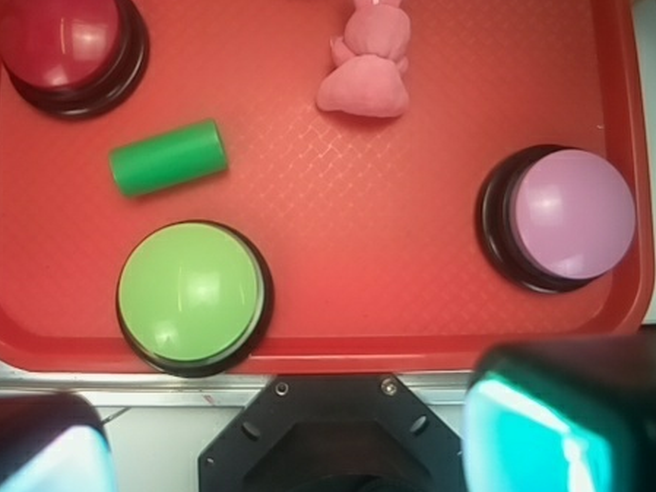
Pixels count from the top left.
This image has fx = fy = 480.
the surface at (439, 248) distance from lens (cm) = 29
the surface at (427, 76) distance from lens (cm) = 30
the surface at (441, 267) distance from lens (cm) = 29
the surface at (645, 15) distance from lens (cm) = 32
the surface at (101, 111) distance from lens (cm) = 28
